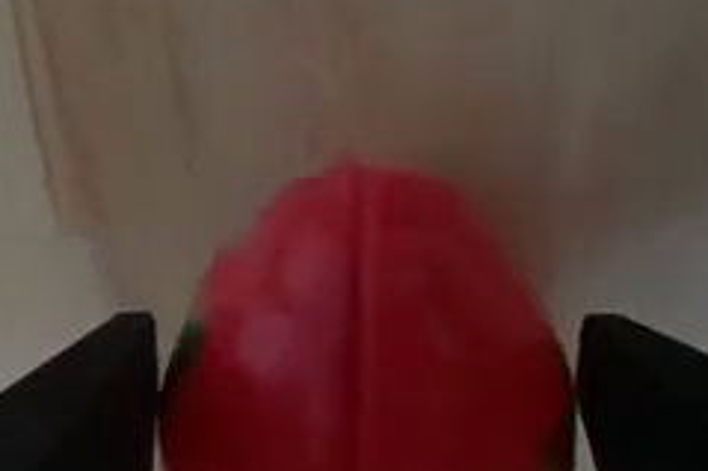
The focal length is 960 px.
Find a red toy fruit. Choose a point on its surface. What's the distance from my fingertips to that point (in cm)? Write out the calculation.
Where the fingertips would meet: at (371, 366), depth ~ 11.0 cm
Red toy fruit: at (371, 383), depth ~ 8.9 cm
Forward = object depth - fingertip depth = 8.9 - 11.0 = -2.1 cm
Right of the fingertips ~ -0.2 cm
Down from the fingertips ~ -0.2 cm
Distance = sqrt(forward**2 + right**2 + down**2) = sqrt((-2.1)**2 + (-0.2)**2 + (-0.2)**2) = 2.1 cm
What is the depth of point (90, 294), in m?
0.14
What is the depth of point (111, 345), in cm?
9.6
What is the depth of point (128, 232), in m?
0.14
